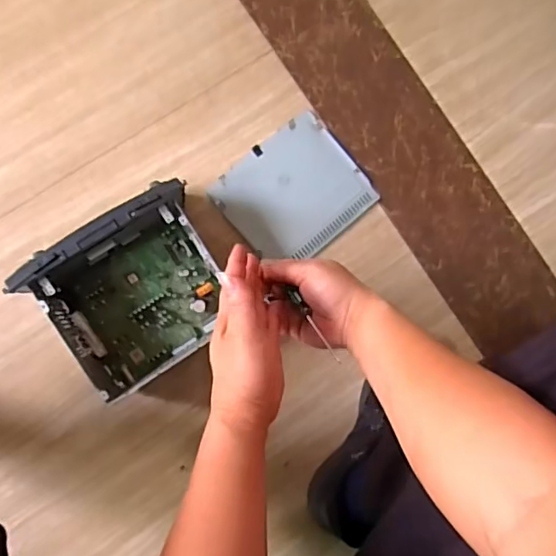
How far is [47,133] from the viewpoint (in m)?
0.693

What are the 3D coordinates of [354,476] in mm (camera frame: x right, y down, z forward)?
(86, 222, 608)

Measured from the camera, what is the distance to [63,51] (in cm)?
70.3

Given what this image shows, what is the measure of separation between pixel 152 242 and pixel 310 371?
265 mm

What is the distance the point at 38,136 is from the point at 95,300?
22.6 centimetres

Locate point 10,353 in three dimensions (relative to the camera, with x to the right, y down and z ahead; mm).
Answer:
(-327, 92, 664)

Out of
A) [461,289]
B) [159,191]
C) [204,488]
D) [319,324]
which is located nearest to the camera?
[204,488]

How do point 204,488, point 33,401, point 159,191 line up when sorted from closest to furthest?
point 204,488
point 159,191
point 33,401

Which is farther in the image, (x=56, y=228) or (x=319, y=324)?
(x=56, y=228)

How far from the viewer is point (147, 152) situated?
70.2cm

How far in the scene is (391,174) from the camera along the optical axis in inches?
29.18

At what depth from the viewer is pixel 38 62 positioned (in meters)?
0.699

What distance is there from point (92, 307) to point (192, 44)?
1.207 ft

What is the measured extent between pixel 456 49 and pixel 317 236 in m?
0.333

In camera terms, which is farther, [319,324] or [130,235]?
[130,235]

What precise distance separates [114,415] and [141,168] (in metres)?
0.314

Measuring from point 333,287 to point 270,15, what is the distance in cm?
44.1

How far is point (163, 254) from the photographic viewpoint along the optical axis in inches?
26.78

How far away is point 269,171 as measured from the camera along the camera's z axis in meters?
0.723

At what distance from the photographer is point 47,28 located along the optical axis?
0.702 meters

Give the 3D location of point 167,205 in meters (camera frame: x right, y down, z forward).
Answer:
(-0.120, -0.080, 0.593)

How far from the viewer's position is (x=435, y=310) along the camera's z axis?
28.50 inches

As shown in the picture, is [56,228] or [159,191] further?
[56,228]
